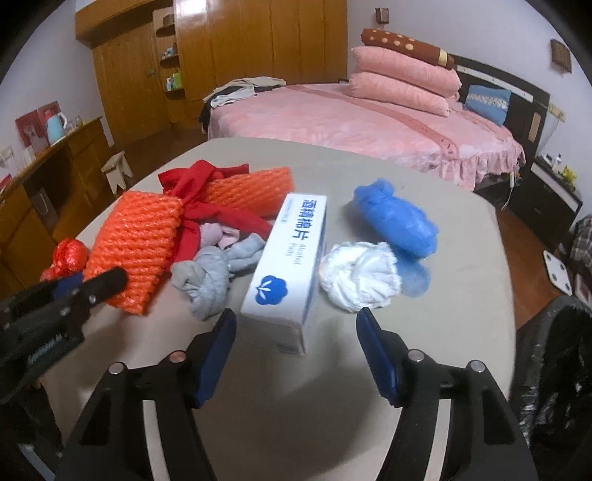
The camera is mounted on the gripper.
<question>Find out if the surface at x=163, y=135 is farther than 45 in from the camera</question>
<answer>yes</answer>
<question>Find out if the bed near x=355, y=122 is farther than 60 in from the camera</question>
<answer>no</answer>
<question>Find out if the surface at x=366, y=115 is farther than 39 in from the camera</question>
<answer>no</answer>
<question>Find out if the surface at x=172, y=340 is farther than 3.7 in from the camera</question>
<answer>yes</answer>
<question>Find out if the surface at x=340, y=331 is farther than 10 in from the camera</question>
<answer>no</answer>
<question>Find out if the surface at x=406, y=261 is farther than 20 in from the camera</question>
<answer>no</answer>
